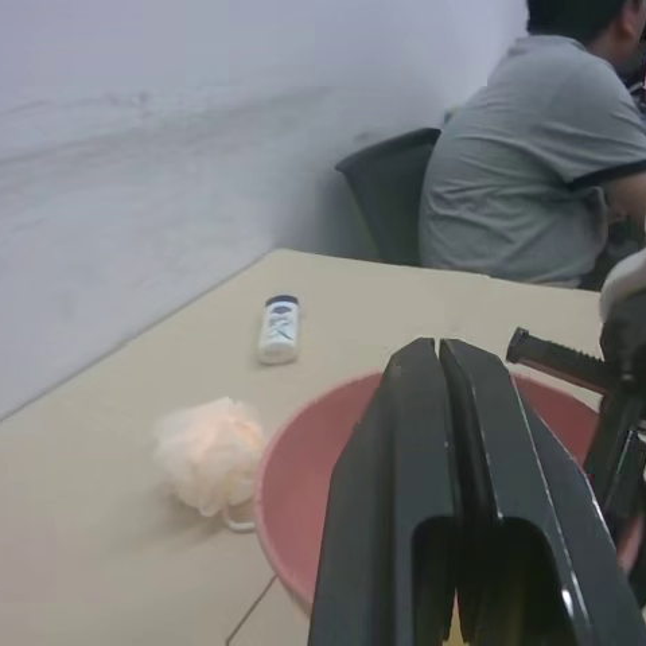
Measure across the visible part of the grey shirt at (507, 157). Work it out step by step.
Actual size ~ 34.3 cm
Endpoints: (451, 120), (606, 224)
Apparent size = sqrt((606 - 451)**2 + (224 - 120)**2) = 187 px
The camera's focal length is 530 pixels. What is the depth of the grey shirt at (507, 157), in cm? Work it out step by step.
Distance = focal length * actual size / apparent size = 530 * 34.3 / 187 = 97.2 cm
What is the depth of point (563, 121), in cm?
87.3
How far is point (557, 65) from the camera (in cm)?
87.1
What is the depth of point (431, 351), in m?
0.08
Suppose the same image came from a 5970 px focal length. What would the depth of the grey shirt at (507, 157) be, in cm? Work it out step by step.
Distance = focal length * actual size / apparent size = 5970 * 34.3 / 187 = 1095.0 cm
